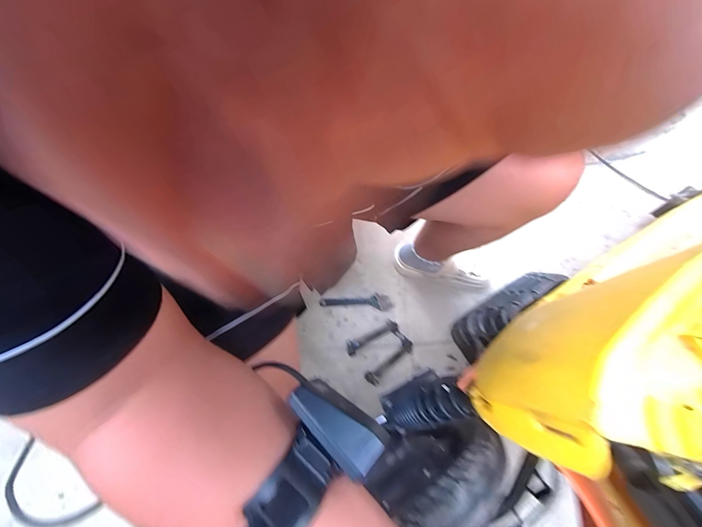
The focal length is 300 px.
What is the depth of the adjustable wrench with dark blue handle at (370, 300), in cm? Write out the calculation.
Edges: (321, 298), (393, 303)
Real size ≈ 20.2 cm
Size in pixels = √((393 - 321)² + (303 - 298)²) = 72 px
Depth = focal length × real size / size in pixels = 300 × 20.2 / 72 = 84.2 cm
